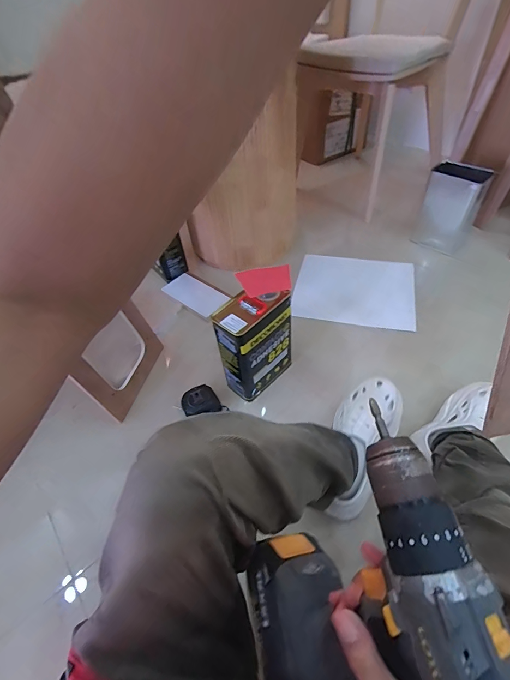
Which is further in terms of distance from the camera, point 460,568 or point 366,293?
point 366,293

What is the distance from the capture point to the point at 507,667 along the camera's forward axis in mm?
173

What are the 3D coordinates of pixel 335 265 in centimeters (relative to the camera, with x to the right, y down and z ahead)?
(26.1, -24.0, 110.6)

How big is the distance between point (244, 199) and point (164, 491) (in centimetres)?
87.8

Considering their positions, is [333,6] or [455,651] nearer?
[455,651]

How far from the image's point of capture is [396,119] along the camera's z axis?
53.02 inches

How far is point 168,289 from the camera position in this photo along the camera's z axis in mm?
1114

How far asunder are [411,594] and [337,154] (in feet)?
6.124

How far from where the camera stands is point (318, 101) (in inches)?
55.11

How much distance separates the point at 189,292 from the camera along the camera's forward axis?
1148 millimetres

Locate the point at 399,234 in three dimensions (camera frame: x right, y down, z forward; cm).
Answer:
(66.8, -49.1, 158.7)

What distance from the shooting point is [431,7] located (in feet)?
3.956

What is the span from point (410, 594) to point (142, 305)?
129.8cm

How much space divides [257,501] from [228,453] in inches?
2.96

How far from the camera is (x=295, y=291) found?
1.069 meters

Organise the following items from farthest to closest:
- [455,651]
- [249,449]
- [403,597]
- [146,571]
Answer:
[249,449] > [146,571] > [403,597] > [455,651]

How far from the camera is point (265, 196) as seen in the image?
1.006 metres

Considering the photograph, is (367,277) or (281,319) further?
(367,277)

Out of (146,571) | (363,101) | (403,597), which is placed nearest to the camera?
(403,597)

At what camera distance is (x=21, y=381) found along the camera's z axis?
0.142 metres

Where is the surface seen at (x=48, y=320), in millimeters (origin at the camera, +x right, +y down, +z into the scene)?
(-88, -8, 146)

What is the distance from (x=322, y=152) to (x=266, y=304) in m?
1.276

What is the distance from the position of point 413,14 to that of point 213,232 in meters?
1.095
